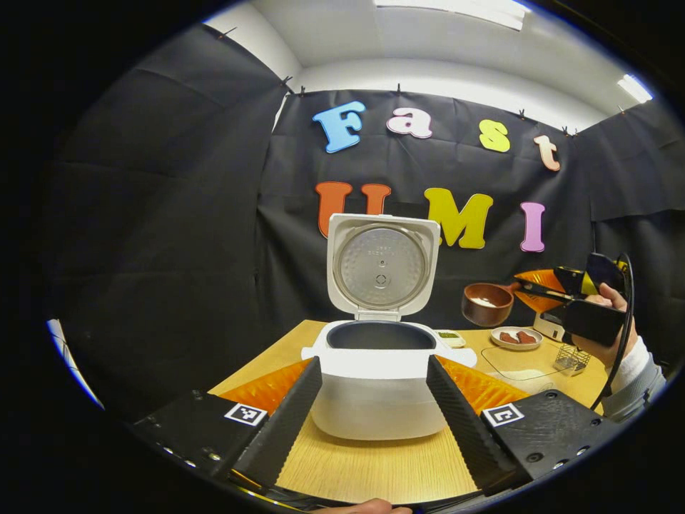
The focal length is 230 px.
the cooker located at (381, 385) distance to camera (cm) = 18.7
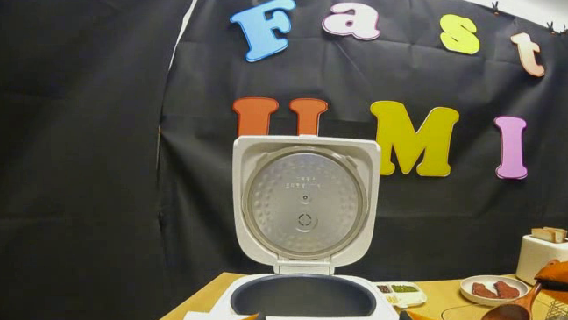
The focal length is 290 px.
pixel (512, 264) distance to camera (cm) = 73.6
